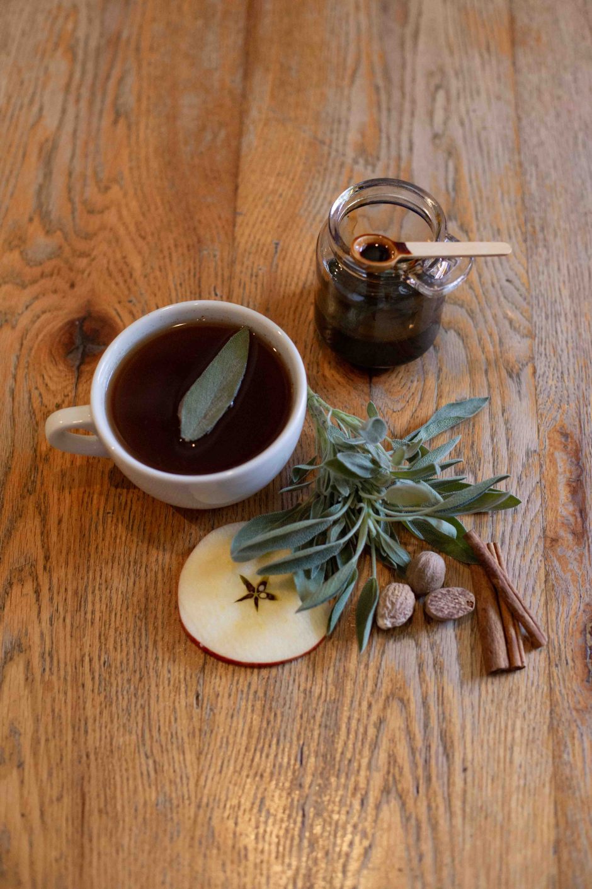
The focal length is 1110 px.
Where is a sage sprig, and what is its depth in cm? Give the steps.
Location: (366, 507)
Edges: (262, 570), (486, 403)
Size in the image = √((486 − 262)² + (570 − 403)²) = 279 px
Physical size ≈ 13.7 cm
Distance from the camera = focal length × physical size ÷ size in the image = 1110 × 13.7 ÷ 279 = 54.5 cm
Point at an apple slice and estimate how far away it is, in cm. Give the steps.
Location: (244, 607)
Edges: (186, 565), (308, 652)
Size in the image = √((308 − 186)² + (652 − 565)²) = 150 px
Physical size ≈ 7.3 cm
Distance from the camera = focal length × physical size ÷ size in the image = 1110 × 7.3 ÷ 150 = 54.0 cm
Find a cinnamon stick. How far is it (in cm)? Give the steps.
Location: (509, 621)
Edges: (494, 543), (518, 669)
Size in the image = √((518 − 494)² + (669 − 543)²) = 128 px
Physical size ≈ 6.2 cm
Distance from the camera = focal length × physical size ÷ size in the image = 1110 × 6.2 ÷ 128 = 53.8 cm
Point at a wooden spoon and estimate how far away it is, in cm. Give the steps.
Location: (397, 251)
Edges: (351, 251), (511, 247)
Size in the image = √((511 − 351)² + (251 − 247)²) = 160 px
Physical size ≈ 7.9 cm
Distance from the camera = focal length × physical size ÷ size in the image = 1110 × 7.9 ÷ 160 = 54.8 cm
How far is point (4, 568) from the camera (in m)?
0.56
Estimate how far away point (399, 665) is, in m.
0.54
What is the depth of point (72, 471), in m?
0.58
